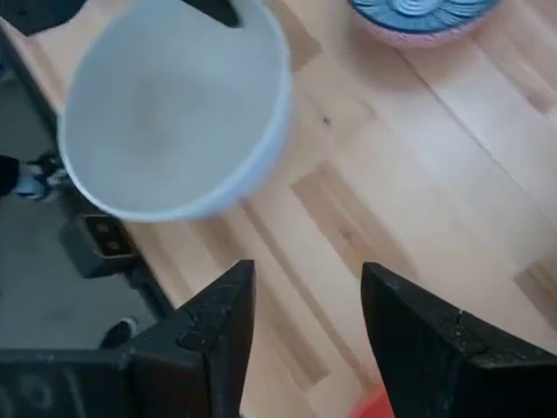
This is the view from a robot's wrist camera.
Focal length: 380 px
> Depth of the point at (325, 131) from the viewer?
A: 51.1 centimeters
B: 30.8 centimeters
B
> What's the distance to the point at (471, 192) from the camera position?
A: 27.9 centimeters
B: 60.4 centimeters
A
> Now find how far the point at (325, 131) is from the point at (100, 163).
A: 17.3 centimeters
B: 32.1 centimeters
A
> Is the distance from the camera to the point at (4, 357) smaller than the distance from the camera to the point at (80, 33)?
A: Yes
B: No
A
